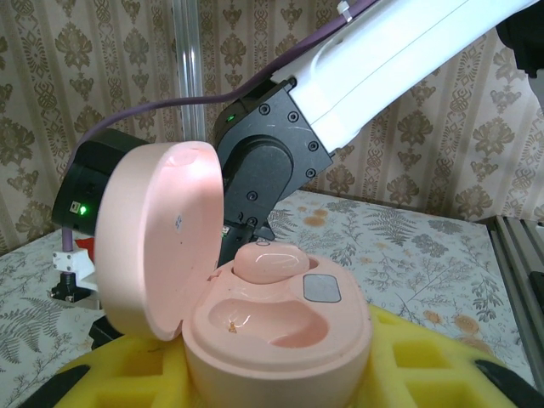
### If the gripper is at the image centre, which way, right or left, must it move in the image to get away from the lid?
right

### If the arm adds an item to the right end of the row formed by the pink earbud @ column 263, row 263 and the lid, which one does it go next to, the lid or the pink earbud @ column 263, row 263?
the pink earbud

